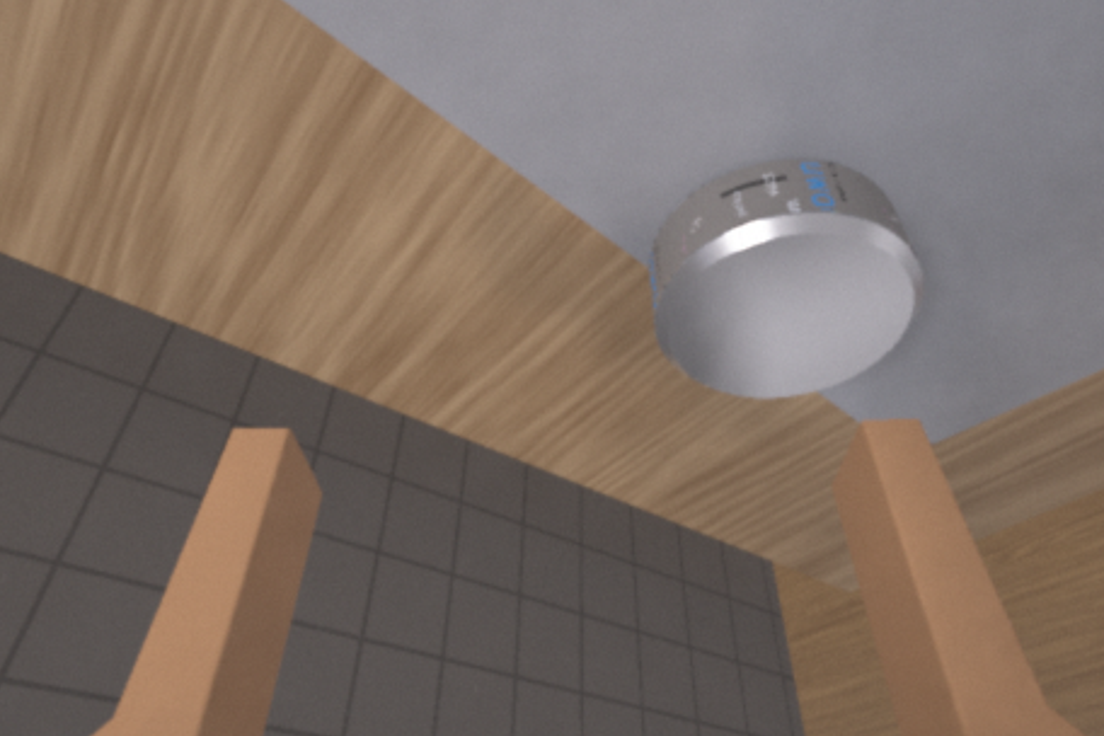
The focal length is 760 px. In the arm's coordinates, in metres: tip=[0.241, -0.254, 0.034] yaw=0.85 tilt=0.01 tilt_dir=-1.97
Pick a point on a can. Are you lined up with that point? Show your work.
Can: at (783, 279)
Spot straight below the gripper: (575, 69)
Error right in the image ≈ 0.062 m
Error up in the image ≈ -0.049 m
Image right, in the arm's axes = (cos(yaw), sin(yaw)) = (cos(0.85), sin(0.85)) = (0.660, 0.751)
Image up, in the arm's axes = (-sin(yaw), cos(yaw)) = (-0.751, 0.660)
Move = error right * image right + error up * image up = 0.062 * (0.660, 0.751) + (-0.049) * (-0.751, 0.660) = (0.078, 0.014) m
Target = tip + move = (0.241, -0.254) + (0.078, 0.014) = (0.319, -0.240) m
Length of the move = sqrt(0.078^2 + 0.014^2) = 0.079 m
Lined up (within 0.02 m)? 0.079 >= 0.02, so no
